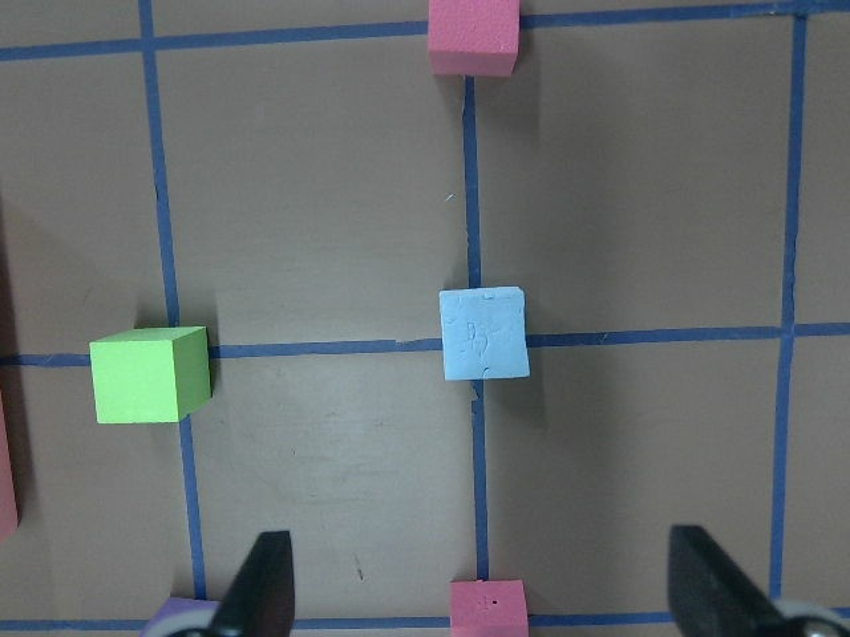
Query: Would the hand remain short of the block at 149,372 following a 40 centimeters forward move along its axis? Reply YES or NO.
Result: NO.
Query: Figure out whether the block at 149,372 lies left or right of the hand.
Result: Left.
